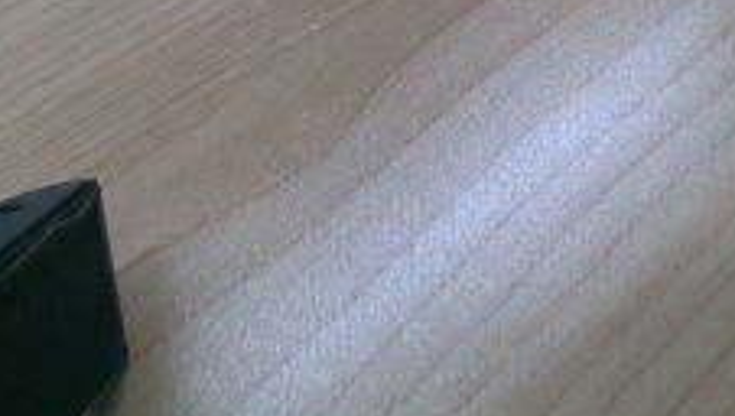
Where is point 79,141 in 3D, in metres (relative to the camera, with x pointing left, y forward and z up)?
(0.043, 0.111, 0.010)

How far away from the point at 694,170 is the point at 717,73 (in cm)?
1.9

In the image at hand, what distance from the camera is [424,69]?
0.369 feet

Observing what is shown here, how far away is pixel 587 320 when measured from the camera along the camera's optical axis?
0.311ft

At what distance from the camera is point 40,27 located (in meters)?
0.120

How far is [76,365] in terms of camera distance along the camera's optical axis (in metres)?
0.078

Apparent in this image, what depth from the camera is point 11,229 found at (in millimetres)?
73

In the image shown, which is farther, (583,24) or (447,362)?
(583,24)

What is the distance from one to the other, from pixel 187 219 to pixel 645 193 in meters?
0.067

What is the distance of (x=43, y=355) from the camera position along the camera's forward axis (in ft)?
0.240

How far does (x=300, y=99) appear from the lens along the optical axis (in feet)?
0.366

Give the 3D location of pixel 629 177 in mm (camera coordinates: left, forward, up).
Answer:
(-39, 103, 5)

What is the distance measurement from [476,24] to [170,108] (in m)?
0.051

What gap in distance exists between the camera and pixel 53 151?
0.110 meters

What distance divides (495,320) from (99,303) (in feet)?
0.164

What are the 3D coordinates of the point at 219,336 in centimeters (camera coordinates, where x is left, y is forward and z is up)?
(2.0, 9.7, -1.7)

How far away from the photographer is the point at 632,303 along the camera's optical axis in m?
0.095

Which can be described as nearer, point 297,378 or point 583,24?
point 297,378

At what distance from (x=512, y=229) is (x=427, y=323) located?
0.061 ft
